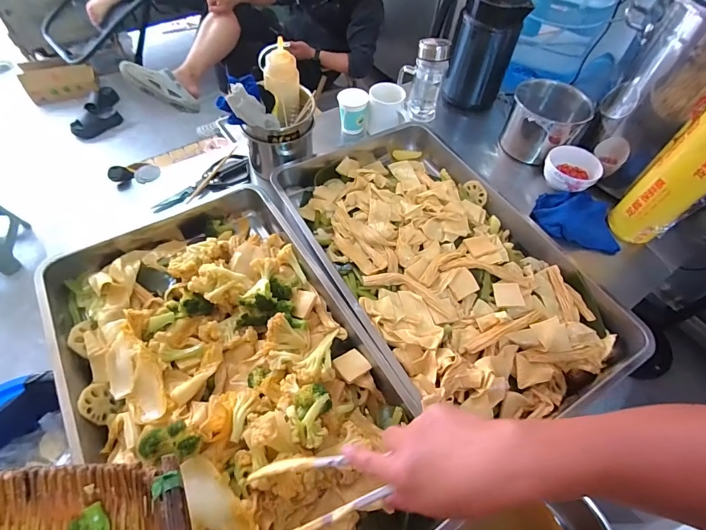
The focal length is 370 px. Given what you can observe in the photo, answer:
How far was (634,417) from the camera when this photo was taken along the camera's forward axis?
0.286 meters

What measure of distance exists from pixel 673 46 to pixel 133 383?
108.6 centimetres

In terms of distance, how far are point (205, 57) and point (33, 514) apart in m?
1.712

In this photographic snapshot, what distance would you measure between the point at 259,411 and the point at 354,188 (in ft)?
1.535

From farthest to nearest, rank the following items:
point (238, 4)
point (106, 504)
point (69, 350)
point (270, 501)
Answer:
point (238, 4) > point (69, 350) > point (270, 501) > point (106, 504)

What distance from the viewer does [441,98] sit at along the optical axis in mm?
1055

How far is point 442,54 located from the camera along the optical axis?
0.858 metres

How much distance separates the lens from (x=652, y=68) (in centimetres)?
74.9

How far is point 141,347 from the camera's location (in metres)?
0.514

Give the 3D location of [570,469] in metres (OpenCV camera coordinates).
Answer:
(0.165, 0.155, 0.280)

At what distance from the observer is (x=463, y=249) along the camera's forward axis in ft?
2.243

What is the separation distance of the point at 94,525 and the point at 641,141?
1210 millimetres

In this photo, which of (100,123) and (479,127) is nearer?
(479,127)

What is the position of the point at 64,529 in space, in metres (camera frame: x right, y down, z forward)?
(-0.271, 0.249, 0.347)

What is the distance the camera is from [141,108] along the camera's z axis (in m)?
2.207

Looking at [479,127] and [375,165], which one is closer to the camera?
[375,165]

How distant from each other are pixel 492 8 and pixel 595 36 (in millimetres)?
412

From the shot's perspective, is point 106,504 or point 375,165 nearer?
point 106,504

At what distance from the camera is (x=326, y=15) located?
5.938ft

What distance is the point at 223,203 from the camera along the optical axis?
2.584 ft

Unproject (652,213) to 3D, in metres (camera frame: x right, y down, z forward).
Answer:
(0.589, -0.102, 0.724)

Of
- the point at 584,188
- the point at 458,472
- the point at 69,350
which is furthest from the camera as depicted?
the point at 584,188

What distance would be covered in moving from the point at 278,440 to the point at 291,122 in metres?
0.578
